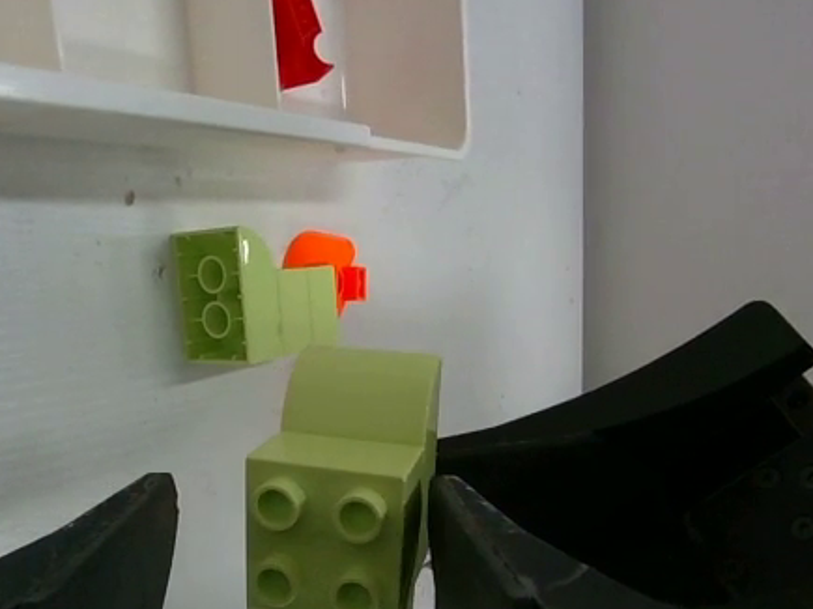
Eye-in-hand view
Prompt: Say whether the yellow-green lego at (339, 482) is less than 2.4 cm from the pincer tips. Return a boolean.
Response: True

